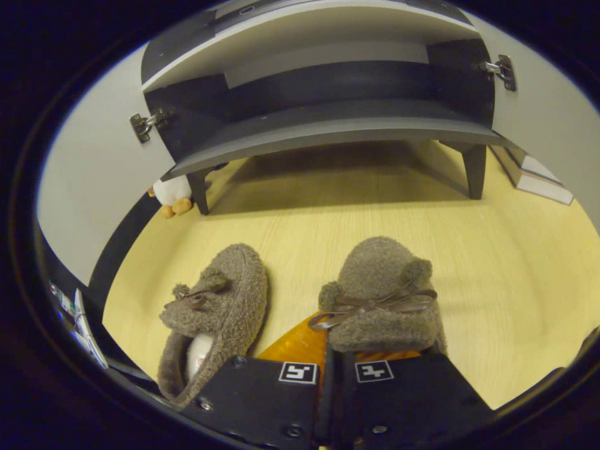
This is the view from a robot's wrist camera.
Estimate depth: the spot at pixel (454,334). (Unit: centimetres)
=> 11.3
Estimate how far from the lens the spot at pixel (389,159) is. (Unit: centimetres)
=> 33.4
I need to know: is the spot at pixel (373,310) over 14 centimeters from the camera? Answer yes or no.
=> no
How much distance separates the camera from the spot at pixel (274,190) in centimetres?
=> 35.5
how far is the spot at pixel (389,159) from the spot at pixel (206,280) in real life
(Unit: centimetres)
=> 36.5
checking depth order, the spot at pixel (295,98) or the spot at pixel (475,234) nearer the camera?
=> spot at pixel (475,234)
is the spot at pixel (206,280) further away than 9 centimeters from cam
Answer yes or no.
=> yes
